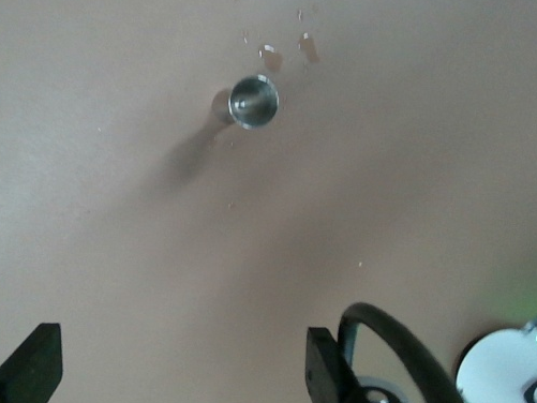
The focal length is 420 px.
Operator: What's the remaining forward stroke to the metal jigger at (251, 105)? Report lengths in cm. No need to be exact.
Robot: The approach depth from the fingertips to the metal jigger at (251, 105) is about 25 cm.
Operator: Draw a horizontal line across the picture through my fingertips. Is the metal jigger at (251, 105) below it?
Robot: No.
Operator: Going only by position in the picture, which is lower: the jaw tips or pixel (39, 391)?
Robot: Pixel (39, 391) is lower in the picture.
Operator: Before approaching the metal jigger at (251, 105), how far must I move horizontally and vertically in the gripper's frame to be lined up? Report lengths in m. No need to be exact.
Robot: The sideways and vertical offset from the gripper's axis to the metal jigger at (251, 105) is 0.05 m to the right and 0.12 m up.
